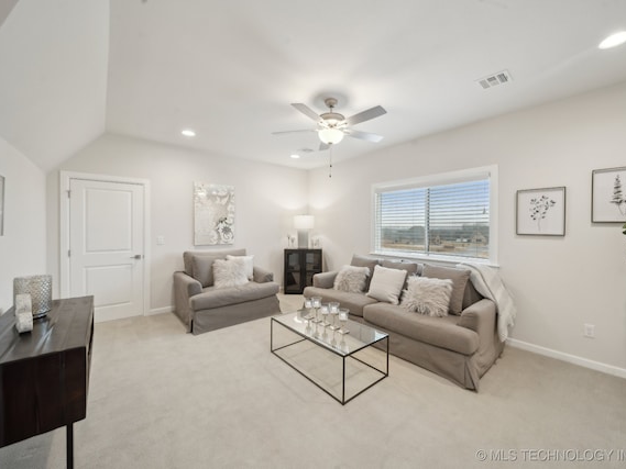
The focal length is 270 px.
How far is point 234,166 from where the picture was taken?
4895 mm

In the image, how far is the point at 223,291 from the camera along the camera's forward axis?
143 inches

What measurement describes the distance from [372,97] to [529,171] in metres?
1.87

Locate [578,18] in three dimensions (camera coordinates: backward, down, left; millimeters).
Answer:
(-1584, -1317, -1617)

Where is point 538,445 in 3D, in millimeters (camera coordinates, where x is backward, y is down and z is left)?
(-1614, 1302, -1395)

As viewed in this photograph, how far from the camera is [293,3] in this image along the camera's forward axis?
1.57m

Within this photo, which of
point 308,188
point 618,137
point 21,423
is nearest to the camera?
point 21,423

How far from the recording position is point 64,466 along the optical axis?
1.59m

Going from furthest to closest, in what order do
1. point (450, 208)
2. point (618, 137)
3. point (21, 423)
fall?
point (450, 208) > point (618, 137) > point (21, 423)

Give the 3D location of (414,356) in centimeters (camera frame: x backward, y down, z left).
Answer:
(-259, 119, -99)

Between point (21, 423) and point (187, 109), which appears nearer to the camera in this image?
point (21, 423)

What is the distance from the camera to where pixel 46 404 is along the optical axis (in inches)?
54.6

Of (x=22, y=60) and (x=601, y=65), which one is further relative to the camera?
(x=601, y=65)

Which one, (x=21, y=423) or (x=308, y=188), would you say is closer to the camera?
(x=21, y=423)

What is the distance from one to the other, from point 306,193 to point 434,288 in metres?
3.70

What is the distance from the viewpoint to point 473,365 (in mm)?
2196

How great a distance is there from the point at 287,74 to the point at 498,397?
310 centimetres

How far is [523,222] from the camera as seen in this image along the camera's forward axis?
284 cm

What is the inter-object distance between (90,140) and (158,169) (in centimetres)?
83

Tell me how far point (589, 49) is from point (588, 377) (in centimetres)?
267

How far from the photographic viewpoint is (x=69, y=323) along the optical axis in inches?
74.8

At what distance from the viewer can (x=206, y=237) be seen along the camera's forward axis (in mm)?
4582

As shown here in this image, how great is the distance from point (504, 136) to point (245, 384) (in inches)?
145
